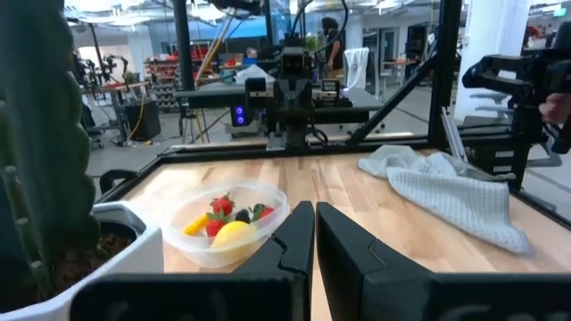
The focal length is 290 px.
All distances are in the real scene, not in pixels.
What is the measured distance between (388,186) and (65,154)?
48.4 cm

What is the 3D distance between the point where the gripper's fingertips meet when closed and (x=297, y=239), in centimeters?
3.7

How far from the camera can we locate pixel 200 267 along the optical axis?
347mm

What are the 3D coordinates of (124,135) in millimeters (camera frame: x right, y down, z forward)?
(-1985, -337, 3492)

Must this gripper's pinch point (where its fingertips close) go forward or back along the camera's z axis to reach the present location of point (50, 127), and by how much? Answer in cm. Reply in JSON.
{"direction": "forward", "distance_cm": 6.1}

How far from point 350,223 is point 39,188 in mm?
191

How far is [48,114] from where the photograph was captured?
0.168 metres

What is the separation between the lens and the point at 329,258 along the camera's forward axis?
82 millimetres

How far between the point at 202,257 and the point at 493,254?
1.143 ft

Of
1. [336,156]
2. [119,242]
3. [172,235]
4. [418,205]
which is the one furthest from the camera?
[336,156]

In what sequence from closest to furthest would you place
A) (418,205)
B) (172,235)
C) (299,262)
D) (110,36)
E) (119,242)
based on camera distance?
(299,262)
(119,242)
(172,235)
(418,205)
(110,36)

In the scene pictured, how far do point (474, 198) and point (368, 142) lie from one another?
1.080ft

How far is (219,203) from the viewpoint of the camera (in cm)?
44.2

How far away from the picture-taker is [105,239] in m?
0.239

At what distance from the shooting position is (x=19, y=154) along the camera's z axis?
6.25 inches

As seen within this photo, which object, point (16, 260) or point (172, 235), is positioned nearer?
point (16, 260)

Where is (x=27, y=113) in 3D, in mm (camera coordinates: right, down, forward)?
(-145, -28, 159)

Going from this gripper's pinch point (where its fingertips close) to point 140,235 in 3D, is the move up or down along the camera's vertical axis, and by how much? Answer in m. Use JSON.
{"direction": "down", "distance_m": 0.034}

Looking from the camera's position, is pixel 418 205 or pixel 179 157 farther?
pixel 179 157

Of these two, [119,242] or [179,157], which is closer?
[119,242]

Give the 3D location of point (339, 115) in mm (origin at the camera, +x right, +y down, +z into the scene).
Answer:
(144, -134, 802)

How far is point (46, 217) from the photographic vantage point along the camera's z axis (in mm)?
180

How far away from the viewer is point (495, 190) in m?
0.418

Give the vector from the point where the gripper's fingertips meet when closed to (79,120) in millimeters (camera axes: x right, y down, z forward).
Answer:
(-144, -47, 74)

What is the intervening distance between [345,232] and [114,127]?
4196mm

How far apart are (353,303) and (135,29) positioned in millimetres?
4858

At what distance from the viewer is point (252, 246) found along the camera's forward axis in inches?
13.75
